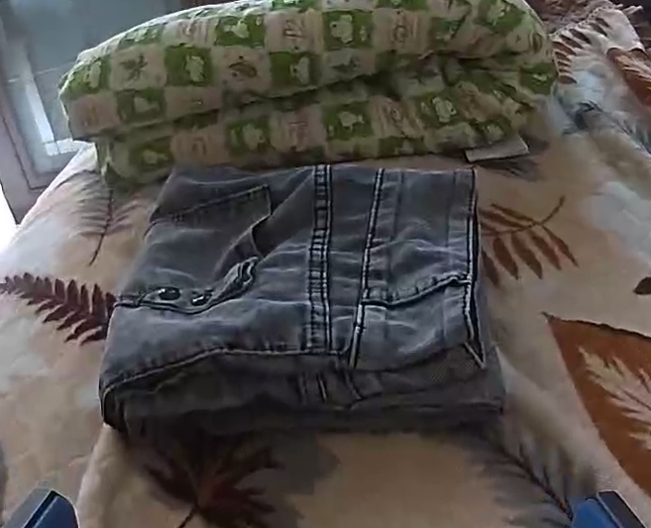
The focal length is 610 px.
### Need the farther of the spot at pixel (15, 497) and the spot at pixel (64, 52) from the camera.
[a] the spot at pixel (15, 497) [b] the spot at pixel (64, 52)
b

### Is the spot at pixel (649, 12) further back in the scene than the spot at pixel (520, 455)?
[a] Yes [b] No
a

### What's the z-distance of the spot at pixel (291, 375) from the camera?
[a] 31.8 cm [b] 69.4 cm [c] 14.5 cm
a

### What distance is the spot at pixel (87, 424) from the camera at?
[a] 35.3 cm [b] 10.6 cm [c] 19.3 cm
a

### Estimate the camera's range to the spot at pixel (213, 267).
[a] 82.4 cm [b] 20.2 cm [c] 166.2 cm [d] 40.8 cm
d

